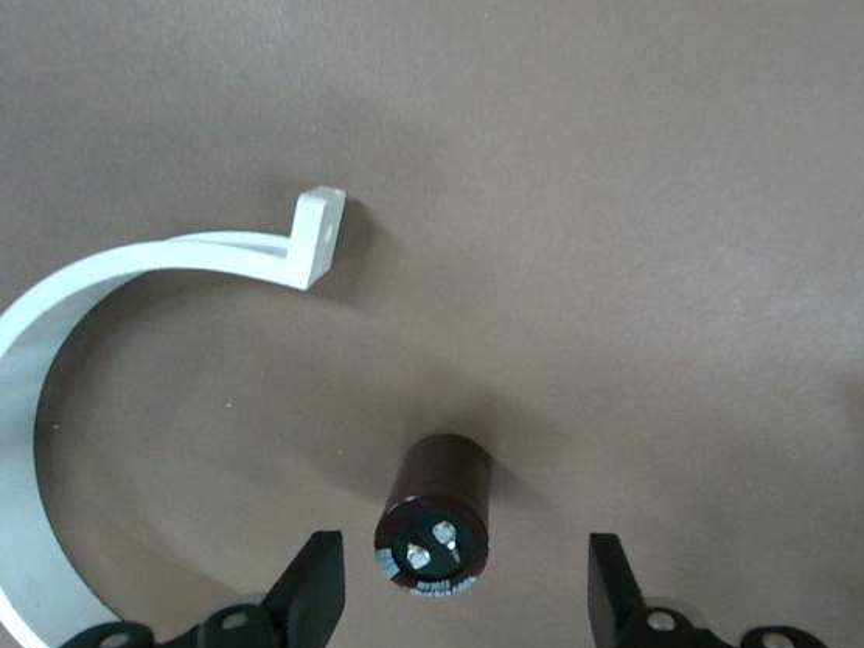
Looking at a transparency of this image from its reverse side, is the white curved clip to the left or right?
right

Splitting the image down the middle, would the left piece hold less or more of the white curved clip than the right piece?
more

